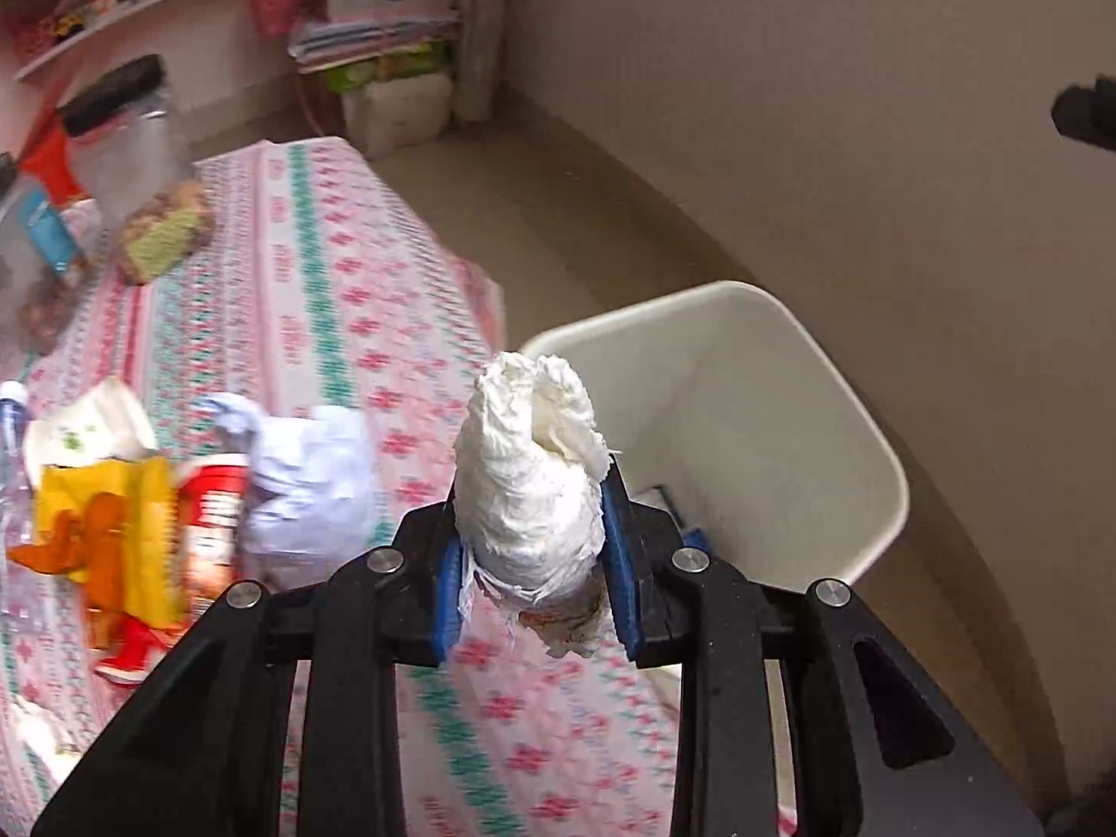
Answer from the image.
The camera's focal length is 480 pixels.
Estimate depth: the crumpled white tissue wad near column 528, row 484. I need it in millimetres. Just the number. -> 80
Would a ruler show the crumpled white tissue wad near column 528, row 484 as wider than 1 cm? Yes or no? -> Yes
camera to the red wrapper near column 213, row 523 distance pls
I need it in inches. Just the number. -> 5.5
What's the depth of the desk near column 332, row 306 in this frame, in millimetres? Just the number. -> 291
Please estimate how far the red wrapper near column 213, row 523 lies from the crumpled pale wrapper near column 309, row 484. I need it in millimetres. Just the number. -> 44
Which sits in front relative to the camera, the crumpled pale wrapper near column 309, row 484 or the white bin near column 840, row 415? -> crumpled pale wrapper
